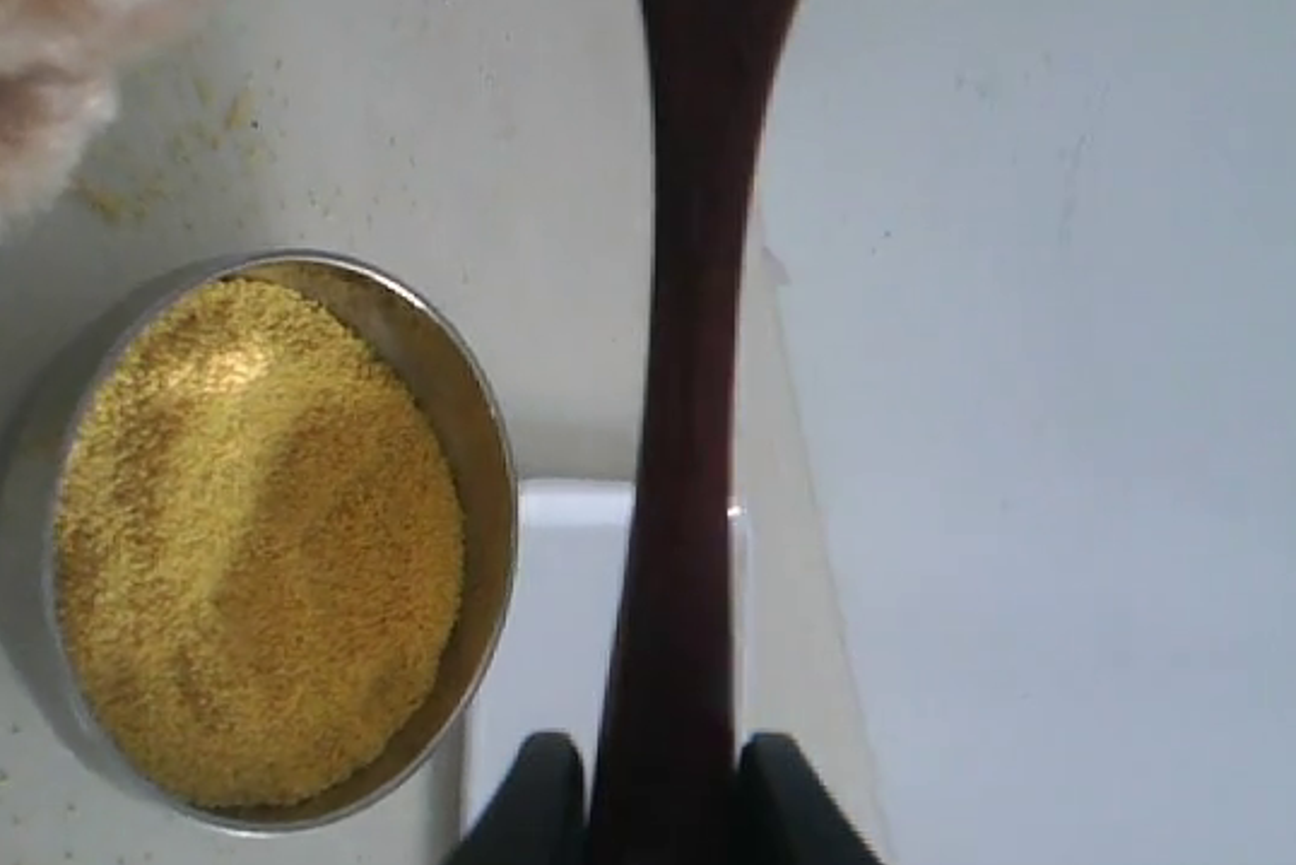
Question: What's the actual width across the metal bowl at (372, 302)? I need it in centimetres. Answer in a sentence.
Answer: The physical width of the metal bowl at (372, 302) comes out to 13.8 centimetres.

Question: Checking: how far is the metal bowl at (372, 302) from my camera right now? I need it in centimetres. Answer in a sentence.
Answer: The scene depth at the metal bowl at (372, 302) is 31.2 centimetres.

